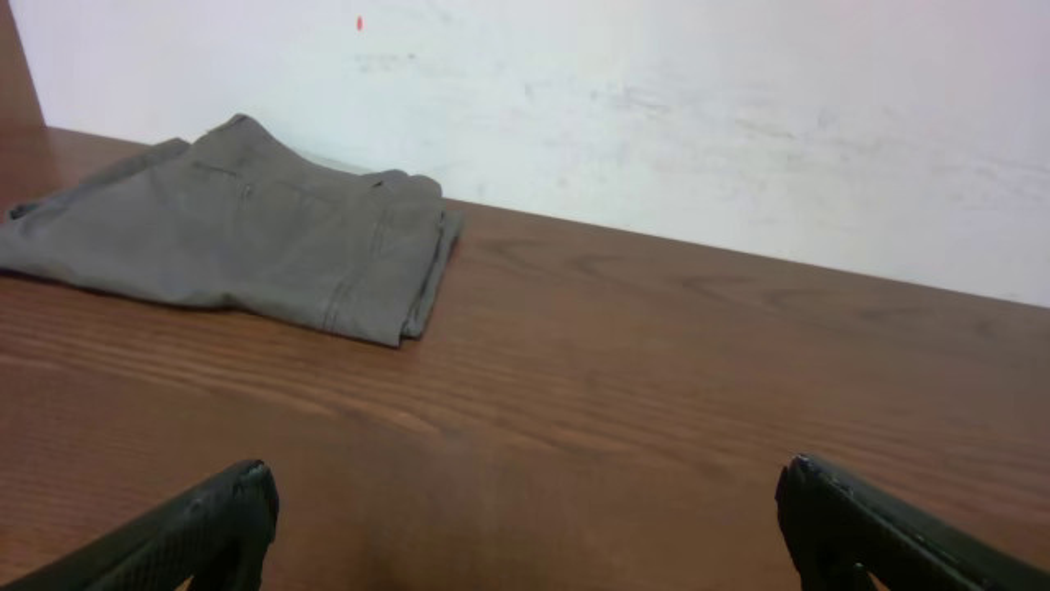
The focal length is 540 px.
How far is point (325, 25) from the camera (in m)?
0.525
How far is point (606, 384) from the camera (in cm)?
38.3
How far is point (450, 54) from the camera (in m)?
0.530
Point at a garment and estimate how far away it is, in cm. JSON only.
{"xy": [214, 224], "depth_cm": 42.2}
